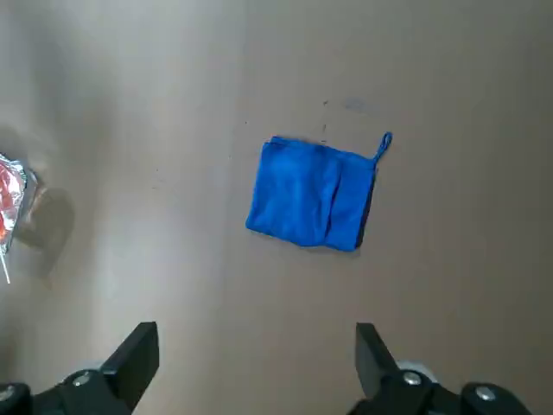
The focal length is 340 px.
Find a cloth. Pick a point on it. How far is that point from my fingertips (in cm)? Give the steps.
Where the fingertips would meet: pixel (259, 326), depth ≈ 15.6 cm
Cloth: pixel (314, 194), depth ≈ 49.5 cm
Forward = object depth - fingertip depth = 49.5 - 15.6 = 33.9 cm
Right of the fingertips ≈ 6.2 cm
Down from the fingertips ≈ -7.7 cm
Distance = √(forward² + right² + down²) = √(33.9² + 6.2² + (-7.7)²) = 35.3 cm
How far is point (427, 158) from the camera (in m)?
0.49
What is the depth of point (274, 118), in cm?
49.6
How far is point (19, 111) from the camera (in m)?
0.52
